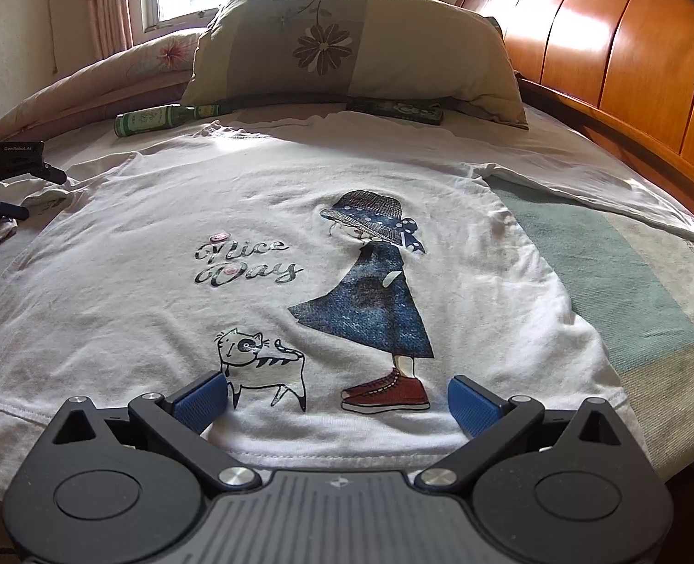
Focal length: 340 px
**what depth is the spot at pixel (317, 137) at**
0.405 metres

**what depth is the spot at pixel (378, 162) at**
0.333 metres

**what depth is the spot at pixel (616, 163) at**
0.453 metres

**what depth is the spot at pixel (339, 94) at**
0.576 metres

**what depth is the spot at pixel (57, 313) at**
0.175 metres

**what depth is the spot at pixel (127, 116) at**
0.509 metres

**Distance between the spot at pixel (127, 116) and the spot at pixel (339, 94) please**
0.417 metres

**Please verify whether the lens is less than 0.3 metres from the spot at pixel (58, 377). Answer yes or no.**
yes

